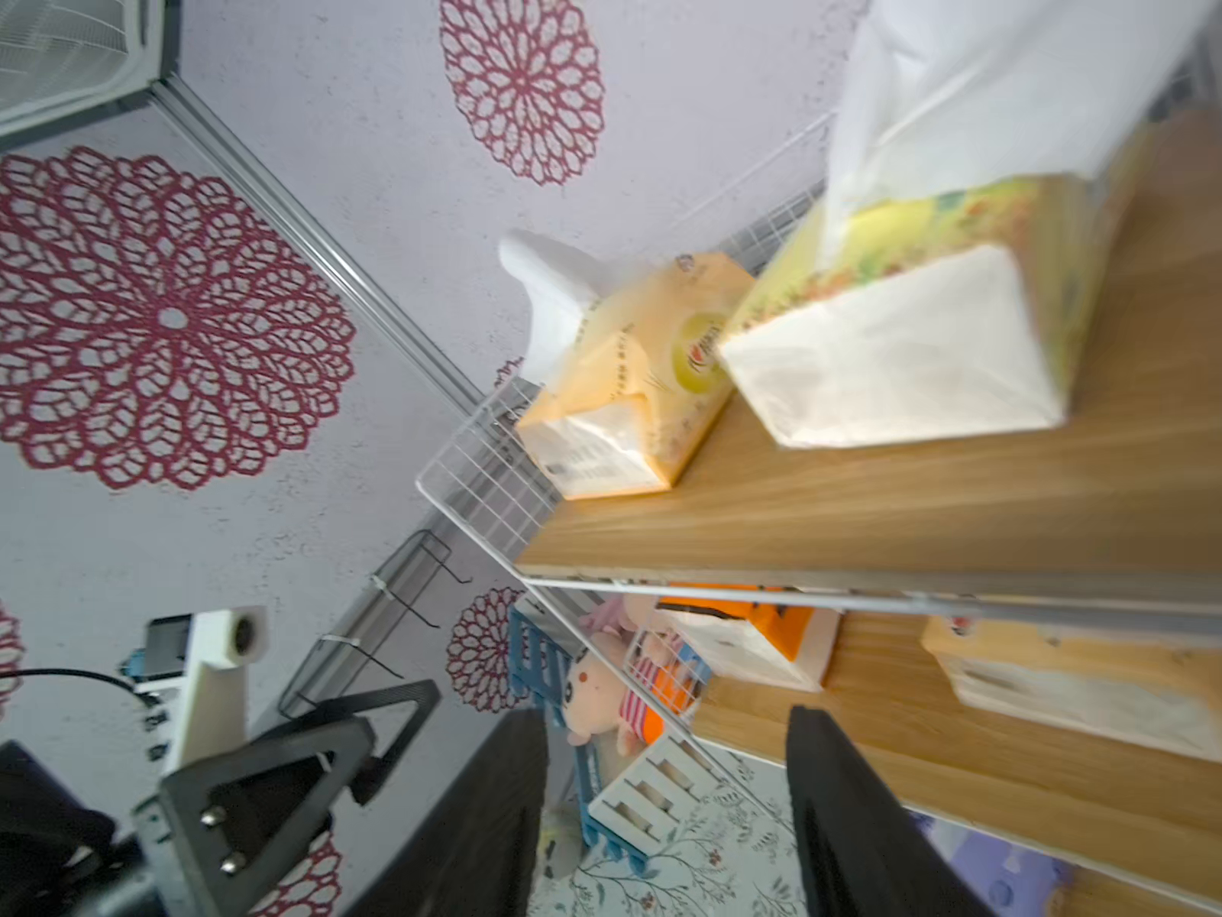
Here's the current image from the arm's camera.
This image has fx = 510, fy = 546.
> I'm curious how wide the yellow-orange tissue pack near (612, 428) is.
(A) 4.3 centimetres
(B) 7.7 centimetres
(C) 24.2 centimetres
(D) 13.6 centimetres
(B)
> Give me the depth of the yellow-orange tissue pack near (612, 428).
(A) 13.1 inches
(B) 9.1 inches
(B)
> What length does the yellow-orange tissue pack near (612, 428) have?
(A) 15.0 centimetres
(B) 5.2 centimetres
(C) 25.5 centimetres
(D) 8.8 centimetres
(A)
